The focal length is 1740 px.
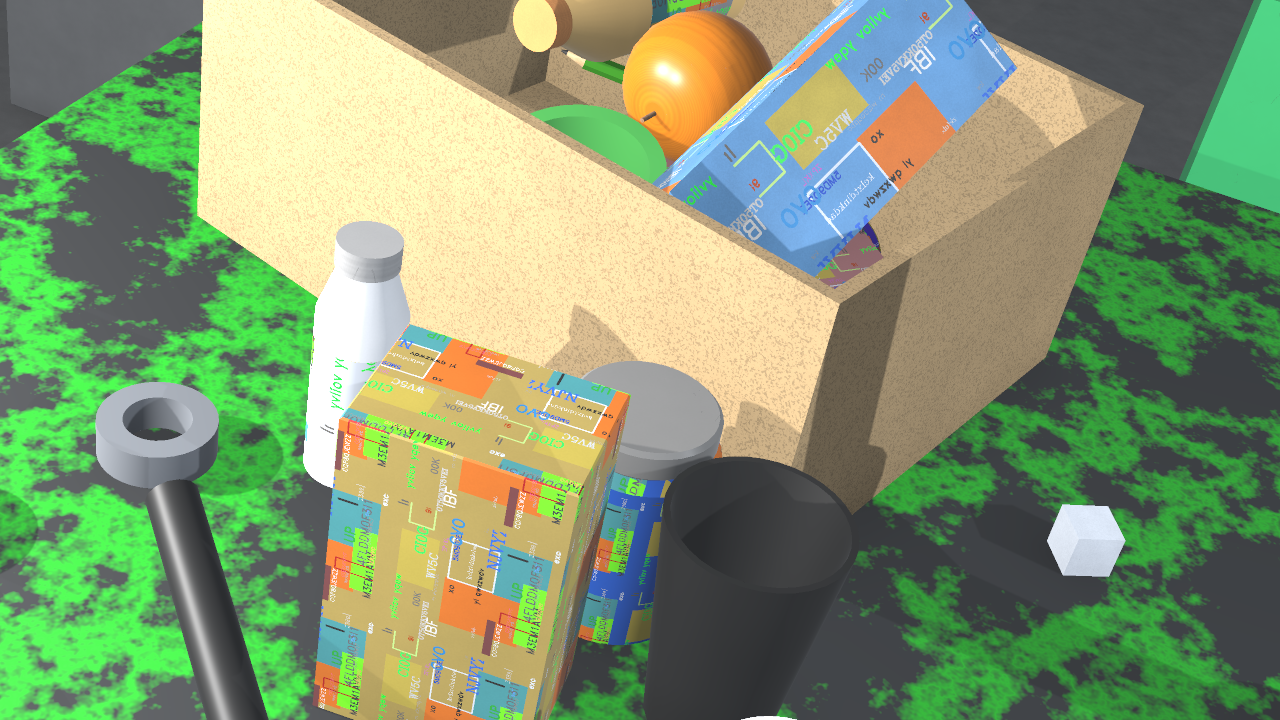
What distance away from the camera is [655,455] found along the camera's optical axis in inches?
28.03

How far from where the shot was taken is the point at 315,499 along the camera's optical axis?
0.822 m

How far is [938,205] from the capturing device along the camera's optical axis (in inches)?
40.38

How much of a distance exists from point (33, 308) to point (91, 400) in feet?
0.267

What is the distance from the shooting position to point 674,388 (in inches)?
29.50

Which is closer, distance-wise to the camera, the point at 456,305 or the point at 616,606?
the point at 616,606

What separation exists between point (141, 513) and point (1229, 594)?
0.537m

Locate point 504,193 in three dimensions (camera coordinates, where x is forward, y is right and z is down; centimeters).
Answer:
(82.4, -6.4, -7.9)

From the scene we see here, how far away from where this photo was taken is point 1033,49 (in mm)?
3422

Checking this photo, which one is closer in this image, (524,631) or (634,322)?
(524,631)

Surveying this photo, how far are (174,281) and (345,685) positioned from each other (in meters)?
0.317

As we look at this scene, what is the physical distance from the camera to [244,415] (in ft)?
2.824

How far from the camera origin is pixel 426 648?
684mm

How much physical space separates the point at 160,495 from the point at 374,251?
0.467ft

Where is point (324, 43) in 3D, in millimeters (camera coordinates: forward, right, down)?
(865, -157, -157)

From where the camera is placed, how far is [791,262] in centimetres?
78.7

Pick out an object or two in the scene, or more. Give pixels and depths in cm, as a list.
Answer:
- block (1085, 540): 85.9 cm
